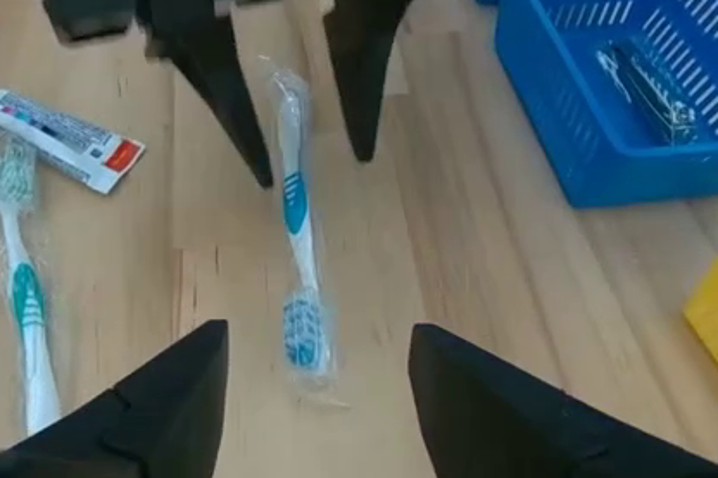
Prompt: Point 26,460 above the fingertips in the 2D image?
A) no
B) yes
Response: A

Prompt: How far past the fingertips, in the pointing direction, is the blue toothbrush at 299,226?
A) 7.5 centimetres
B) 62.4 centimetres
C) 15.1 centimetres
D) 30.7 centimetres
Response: C

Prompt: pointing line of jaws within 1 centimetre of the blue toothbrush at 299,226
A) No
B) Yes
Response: A

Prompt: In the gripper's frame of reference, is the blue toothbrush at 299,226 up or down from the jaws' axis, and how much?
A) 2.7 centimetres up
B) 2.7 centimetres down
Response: B

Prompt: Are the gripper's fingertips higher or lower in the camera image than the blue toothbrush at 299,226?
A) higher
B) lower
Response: B

